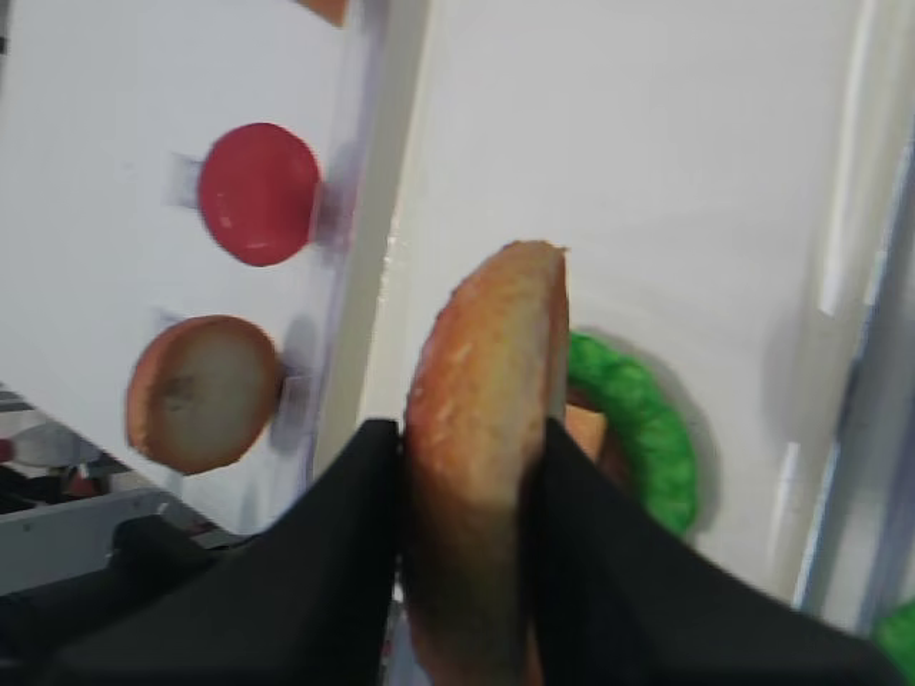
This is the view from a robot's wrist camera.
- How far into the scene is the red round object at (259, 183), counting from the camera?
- 15.0 in.
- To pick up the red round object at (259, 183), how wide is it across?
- 2.5 in.
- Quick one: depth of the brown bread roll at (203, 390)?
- 15.5 in.
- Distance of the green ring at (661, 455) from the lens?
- 11.6 in.
